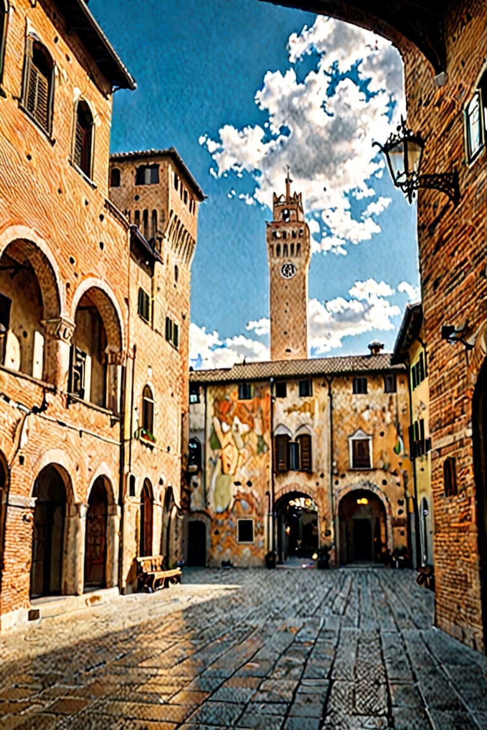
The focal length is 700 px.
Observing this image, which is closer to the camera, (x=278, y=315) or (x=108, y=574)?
(x=108, y=574)

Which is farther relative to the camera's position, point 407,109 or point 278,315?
point 278,315

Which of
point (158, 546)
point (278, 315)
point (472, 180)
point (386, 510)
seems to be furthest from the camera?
point (278, 315)

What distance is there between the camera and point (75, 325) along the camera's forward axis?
1891cm

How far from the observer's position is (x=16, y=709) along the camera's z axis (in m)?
7.14

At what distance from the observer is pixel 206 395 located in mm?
34219

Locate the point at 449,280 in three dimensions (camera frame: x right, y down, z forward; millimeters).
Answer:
(3301, -1358, 11180)

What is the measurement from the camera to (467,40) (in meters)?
10.1

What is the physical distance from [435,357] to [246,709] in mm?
6913

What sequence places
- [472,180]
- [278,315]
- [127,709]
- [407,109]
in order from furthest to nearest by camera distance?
[278,315] → [407,109] → [472,180] → [127,709]

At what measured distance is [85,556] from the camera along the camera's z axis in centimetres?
1959

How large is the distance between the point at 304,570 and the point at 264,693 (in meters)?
23.0

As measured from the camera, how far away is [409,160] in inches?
396

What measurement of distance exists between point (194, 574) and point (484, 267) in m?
20.8

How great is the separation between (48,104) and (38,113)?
64 cm

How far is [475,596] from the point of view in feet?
31.6

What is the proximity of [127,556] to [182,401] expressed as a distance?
12070mm

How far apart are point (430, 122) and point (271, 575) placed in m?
19.6

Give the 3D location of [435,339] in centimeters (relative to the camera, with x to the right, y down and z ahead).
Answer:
(329, -43, 1193)

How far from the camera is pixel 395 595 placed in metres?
18.7

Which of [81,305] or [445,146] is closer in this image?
[445,146]

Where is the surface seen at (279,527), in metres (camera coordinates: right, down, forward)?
(1.80, 8.01, 34.34)

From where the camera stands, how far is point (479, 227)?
32.2 feet
